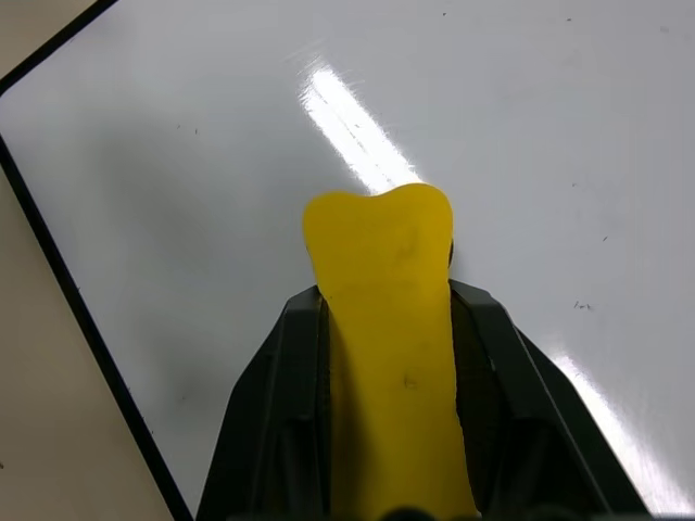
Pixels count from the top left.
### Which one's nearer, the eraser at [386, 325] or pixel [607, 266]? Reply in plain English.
It's the eraser at [386, 325].

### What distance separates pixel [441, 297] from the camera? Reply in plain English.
Estimated at 85 mm.

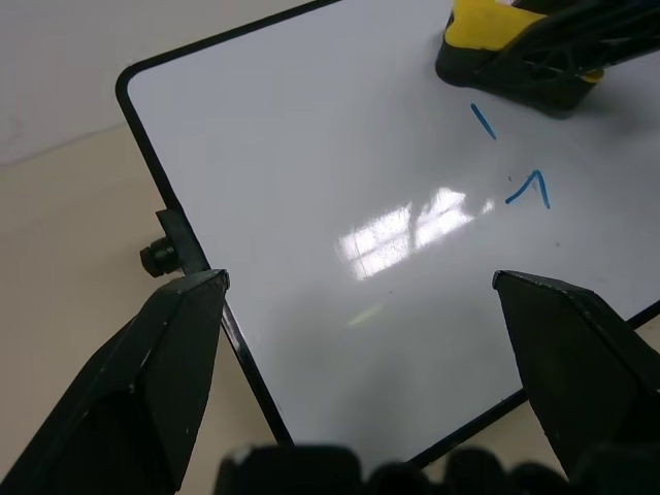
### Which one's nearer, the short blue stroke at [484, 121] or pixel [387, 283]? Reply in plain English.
It's pixel [387, 283].

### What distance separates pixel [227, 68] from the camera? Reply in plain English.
Estimated at 175 mm.

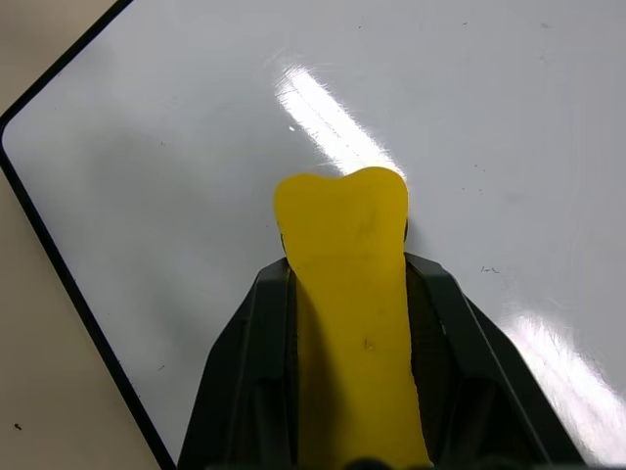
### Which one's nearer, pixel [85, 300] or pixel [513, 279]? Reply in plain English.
It's pixel [513, 279].

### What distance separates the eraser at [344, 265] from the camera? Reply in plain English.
Estimated at 88 mm.

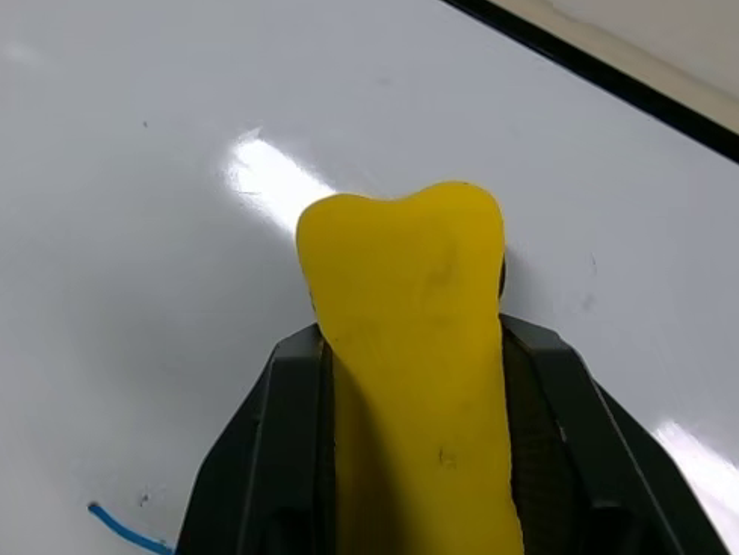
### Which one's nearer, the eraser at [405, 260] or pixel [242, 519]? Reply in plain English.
It's pixel [242, 519].

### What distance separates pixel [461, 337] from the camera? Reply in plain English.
Estimated at 89 mm.

